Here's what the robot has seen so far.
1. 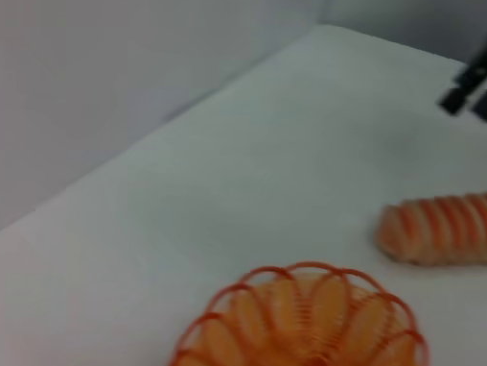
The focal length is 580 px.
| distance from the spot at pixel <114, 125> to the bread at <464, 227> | 29.9 cm |
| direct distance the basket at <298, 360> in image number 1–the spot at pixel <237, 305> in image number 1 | 5.3 cm |
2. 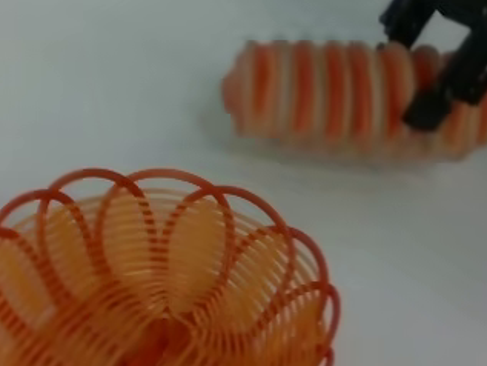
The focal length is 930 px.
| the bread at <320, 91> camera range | 44.4 cm |
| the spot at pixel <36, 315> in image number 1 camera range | 38.5 cm |
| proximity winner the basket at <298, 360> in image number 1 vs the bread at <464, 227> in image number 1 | the basket |
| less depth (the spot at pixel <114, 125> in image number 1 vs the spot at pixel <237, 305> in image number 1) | the spot at pixel <237, 305> in image number 1 |
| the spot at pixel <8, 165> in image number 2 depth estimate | 43.4 cm |
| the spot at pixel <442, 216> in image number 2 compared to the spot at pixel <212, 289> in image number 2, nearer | the spot at pixel <212, 289> in image number 2 |
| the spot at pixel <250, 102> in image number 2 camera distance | 44.8 cm |
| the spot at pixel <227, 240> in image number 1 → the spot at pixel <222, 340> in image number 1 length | 12.5 cm |
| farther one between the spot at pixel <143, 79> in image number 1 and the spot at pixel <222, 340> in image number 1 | the spot at pixel <143, 79> in image number 1 |
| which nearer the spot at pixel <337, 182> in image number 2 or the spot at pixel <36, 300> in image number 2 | the spot at pixel <36, 300> in image number 2 |
